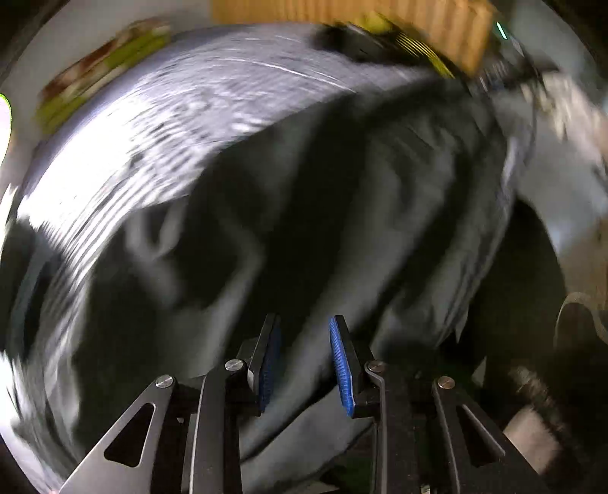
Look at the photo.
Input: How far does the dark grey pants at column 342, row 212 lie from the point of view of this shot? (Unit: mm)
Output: 208 millimetres
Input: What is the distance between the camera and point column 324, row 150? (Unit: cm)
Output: 23.7 centimetres
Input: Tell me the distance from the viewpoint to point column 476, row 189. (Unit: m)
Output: 0.219 metres
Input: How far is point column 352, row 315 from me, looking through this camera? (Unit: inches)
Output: 6.9 inches
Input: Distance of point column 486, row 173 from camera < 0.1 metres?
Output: no
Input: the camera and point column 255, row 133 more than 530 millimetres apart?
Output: no
